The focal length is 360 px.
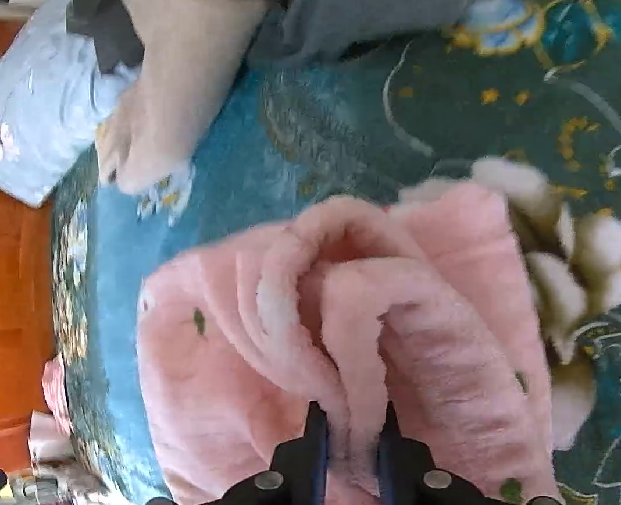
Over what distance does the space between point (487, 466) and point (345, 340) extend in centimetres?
7.7

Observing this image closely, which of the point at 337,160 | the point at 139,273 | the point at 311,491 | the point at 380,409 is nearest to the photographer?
the point at 311,491

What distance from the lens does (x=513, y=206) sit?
0.167 m

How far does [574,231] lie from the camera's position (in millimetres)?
144

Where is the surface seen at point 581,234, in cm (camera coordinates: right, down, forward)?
(13.3, -1.6, 14.1)

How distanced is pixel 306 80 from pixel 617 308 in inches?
10.66

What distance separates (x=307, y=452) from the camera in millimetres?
86

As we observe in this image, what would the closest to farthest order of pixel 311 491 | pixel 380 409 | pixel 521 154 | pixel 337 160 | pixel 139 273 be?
pixel 311 491 < pixel 380 409 < pixel 521 154 < pixel 337 160 < pixel 139 273

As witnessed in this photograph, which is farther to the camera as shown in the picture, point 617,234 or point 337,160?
point 337,160

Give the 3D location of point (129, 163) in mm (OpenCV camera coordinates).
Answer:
(-215, -113, 381)

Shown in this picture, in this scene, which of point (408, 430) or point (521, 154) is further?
point (521, 154)

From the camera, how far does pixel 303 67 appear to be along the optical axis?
0.274 m

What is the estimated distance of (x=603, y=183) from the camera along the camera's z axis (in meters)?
0.133

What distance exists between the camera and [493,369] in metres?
0.108

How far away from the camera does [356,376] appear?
0.330ft

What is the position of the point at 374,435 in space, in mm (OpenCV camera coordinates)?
(19, 55, 97)

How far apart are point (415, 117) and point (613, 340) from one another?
6.79 inches

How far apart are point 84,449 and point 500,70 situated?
1047mm

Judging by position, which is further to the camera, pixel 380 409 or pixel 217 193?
pixel 217 193

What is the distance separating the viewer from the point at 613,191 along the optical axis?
13.0 centimetres

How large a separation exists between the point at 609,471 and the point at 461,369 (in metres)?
0.124

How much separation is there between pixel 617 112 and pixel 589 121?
0.064ft

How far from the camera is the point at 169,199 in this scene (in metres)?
0.398
